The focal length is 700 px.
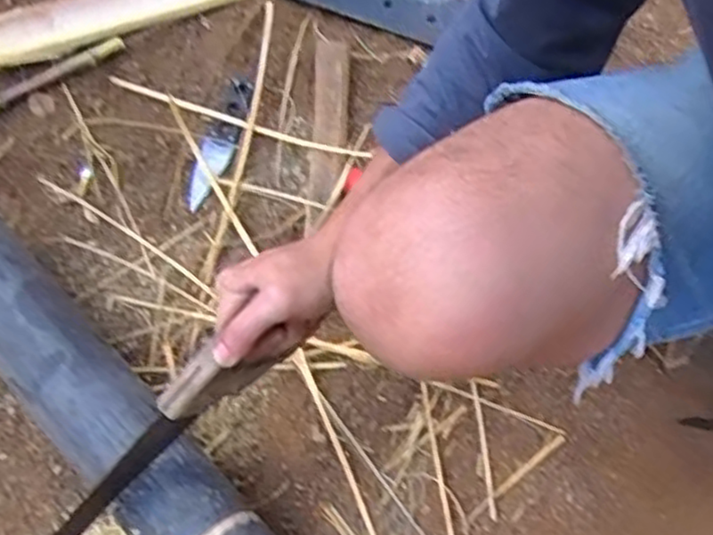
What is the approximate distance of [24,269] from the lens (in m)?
0.64

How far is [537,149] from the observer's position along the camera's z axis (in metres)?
0.32

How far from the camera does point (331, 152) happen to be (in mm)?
722

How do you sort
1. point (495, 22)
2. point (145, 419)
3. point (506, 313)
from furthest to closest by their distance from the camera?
point (145, 419), point (495, 22), point (506, 313)

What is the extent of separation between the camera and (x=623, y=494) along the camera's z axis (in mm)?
603

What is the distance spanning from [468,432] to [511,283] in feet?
1.17

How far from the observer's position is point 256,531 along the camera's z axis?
0.53 meters

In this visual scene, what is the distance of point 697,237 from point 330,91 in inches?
19.32

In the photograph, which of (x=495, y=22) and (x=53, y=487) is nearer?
(x=495, y=22)

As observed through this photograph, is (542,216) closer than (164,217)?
Yes

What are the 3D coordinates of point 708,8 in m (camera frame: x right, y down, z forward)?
(0.151, -0.111, 0.293)

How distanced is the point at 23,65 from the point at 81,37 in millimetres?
67

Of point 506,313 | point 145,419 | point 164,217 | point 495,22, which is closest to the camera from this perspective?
point 506,313

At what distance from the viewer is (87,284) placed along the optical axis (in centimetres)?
70.4

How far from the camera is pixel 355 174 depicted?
71.2 centimetres

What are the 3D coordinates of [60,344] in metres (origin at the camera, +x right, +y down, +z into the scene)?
(-0.242, 0.063, 0.593)

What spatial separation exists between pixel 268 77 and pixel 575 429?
1.582 feet

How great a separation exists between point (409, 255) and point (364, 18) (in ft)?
1.92

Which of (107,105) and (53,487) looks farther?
(107,105)

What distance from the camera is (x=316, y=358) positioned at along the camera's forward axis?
0.65 meters

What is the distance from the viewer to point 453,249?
0.957ft

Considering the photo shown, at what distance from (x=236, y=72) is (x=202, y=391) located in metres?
0.41

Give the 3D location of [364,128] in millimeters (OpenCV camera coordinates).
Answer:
(9, -149, 755)
